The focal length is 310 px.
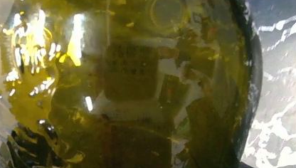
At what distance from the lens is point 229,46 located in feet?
0.242

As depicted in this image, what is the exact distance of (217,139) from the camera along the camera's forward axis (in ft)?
0.251

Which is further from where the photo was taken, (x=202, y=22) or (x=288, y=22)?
(x=288, y=22)

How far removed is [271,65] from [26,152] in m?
0.323

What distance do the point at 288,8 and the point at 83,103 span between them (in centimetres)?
34.0

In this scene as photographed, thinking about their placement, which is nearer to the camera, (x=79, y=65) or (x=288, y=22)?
(x=79, y=65)

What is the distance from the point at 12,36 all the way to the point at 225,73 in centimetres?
4.9

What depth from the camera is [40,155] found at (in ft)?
0.222

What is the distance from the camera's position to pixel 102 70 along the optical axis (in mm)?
63

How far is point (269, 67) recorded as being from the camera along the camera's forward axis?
347 millimetres

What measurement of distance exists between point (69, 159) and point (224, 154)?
0.133 feet

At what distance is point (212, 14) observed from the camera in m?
0.072

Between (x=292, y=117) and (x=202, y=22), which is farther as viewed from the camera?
(x=292, y=117)

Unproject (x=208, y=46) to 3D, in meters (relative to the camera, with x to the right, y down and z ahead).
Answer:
(0.013, -0.008, 0.071)

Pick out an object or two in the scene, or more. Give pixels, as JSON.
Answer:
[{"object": "glass", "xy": [111, 93]}]

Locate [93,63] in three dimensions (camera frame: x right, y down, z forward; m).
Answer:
(-0.011, -0.004, 0.063)

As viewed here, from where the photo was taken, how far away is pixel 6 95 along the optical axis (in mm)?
67

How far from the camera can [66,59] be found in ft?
0.208
